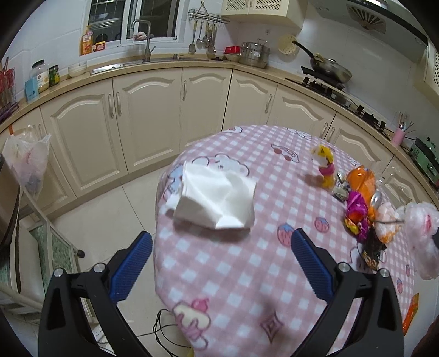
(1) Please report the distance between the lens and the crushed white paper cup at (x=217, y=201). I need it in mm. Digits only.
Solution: 175
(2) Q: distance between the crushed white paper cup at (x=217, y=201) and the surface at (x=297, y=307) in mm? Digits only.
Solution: 145
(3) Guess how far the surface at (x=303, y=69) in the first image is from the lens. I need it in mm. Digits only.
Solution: 821
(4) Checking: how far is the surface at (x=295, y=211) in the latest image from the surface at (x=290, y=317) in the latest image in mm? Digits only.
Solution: 142
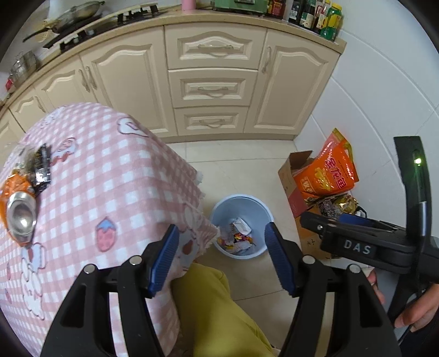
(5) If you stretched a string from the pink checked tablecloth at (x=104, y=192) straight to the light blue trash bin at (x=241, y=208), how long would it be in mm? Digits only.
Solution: 626
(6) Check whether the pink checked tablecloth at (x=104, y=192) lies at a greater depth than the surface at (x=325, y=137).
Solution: no
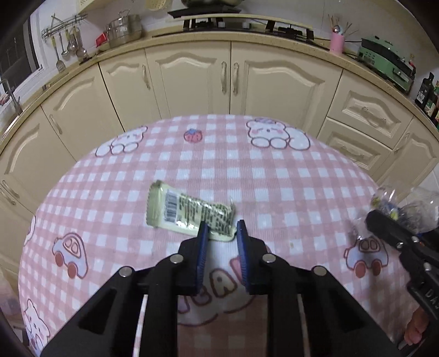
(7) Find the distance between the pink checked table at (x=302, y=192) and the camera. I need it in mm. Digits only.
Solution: 145
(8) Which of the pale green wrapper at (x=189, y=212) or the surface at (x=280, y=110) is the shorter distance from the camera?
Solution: pale green wrapper at (x=189, y=212)
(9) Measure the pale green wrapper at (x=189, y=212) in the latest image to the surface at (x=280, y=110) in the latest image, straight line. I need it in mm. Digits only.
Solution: 631
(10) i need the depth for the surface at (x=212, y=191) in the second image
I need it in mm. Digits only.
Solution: 927
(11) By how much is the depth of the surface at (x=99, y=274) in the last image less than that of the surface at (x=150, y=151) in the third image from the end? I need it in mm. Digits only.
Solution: 972
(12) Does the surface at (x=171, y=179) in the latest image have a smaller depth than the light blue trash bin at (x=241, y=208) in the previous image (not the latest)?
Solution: yes
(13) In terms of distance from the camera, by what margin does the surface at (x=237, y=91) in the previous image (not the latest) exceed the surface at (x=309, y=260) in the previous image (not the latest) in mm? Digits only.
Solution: 663
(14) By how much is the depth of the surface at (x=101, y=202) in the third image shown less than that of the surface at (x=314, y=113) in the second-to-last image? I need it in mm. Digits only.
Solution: 713
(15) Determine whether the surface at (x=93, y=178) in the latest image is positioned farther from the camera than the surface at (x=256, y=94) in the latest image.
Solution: no
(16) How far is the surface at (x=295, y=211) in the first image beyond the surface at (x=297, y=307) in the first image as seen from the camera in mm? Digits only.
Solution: 94
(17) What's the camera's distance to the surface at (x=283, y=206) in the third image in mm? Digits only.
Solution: 138
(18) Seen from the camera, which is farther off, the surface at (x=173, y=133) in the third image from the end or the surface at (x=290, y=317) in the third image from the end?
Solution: surface at (x=173, y=133) in the third image from the end
